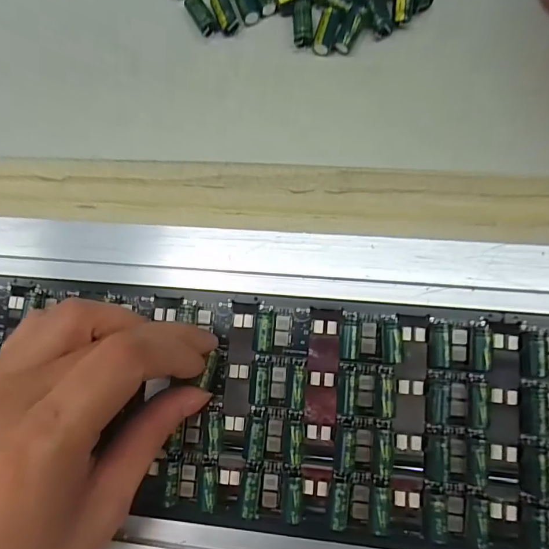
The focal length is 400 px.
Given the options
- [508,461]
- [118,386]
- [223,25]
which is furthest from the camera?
[223,25]

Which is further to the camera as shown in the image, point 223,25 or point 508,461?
point 223,25

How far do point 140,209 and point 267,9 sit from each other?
127 millimetres

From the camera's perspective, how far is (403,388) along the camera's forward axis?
196 millimetres

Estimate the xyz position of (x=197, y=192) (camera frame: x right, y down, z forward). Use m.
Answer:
(-0.040, -0.043, 0.211)

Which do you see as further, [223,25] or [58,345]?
[223,25]

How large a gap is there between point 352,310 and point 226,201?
0.281 feet

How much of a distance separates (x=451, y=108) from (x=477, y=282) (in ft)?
0.499

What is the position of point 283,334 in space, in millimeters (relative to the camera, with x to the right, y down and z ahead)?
(4, 30, 203)

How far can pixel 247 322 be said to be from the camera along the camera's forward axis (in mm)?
206

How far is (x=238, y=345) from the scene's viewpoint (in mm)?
209

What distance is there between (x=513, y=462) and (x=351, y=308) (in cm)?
10.0

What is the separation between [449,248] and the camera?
194 millimetres

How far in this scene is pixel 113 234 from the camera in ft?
0.684

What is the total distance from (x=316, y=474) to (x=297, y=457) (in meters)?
0.014

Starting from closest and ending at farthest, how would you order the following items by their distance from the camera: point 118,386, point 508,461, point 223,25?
1. point 118,386
2. point 508,461
3. point 223,25

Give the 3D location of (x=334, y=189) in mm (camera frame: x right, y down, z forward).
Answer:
(30, -43, 205)

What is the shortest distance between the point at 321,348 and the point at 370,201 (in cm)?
7.7

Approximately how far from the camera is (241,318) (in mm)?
207

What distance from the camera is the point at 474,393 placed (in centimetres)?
18.8

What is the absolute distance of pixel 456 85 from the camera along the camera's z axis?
0.899 feet

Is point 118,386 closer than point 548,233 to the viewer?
Yes

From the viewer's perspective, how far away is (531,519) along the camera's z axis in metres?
0.179
